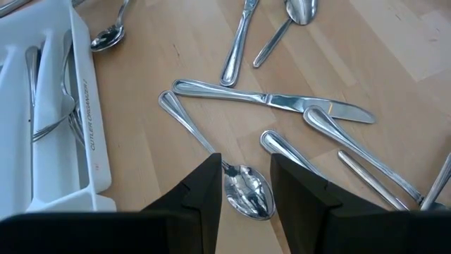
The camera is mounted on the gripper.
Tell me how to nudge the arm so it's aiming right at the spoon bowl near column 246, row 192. Right 9 millimetres, down 70 millimetres
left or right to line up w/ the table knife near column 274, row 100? Right
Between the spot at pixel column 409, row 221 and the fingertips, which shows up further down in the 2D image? The spot at pixel column 409, row 221
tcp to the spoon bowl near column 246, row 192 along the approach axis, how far Approximately 76 millimetres
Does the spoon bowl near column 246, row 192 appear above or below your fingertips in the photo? Below
